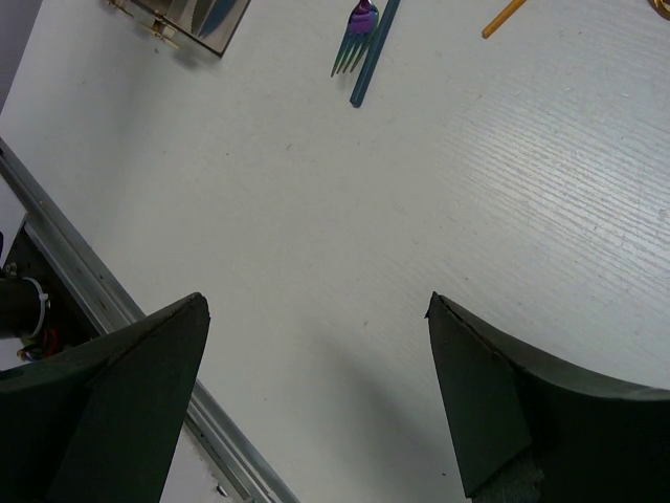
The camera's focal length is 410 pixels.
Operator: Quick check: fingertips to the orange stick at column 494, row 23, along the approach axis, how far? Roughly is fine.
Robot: 181mm
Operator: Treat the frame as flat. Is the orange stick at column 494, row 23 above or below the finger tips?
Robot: above
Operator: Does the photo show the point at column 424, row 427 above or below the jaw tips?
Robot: below
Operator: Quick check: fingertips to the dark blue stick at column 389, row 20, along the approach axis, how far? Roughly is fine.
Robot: 219mm
